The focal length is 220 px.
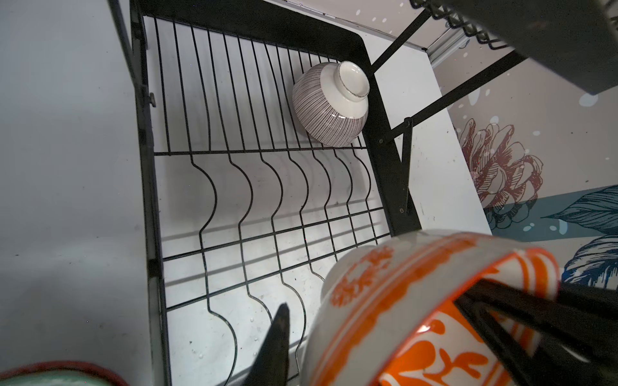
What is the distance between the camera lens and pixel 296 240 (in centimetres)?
25.6

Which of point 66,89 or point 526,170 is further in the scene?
point 526,170

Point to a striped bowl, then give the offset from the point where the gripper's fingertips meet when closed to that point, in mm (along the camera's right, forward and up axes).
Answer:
[329,113], offset (27, 172, 136)

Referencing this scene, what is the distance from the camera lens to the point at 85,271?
177mm

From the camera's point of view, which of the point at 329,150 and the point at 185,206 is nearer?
the point at 185,206

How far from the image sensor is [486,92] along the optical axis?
537mm

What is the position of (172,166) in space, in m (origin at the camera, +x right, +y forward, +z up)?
(-0.139, 0.222, 0.021)

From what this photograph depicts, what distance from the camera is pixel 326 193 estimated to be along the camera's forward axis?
0.298 meters

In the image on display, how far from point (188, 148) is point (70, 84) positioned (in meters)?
0.113

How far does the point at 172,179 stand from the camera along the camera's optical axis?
0.219m

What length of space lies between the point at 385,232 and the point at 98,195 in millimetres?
324

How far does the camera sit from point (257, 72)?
294mm

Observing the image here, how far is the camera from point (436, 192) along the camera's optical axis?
43.3cm

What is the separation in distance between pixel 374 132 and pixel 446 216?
240mm

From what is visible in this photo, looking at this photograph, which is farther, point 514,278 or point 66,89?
point 66,89

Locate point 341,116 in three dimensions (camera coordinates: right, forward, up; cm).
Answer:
(4.2, 26.9, 8.3)

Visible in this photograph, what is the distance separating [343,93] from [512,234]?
55.7 centimetres

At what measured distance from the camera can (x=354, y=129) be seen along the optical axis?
28.6 centimetres
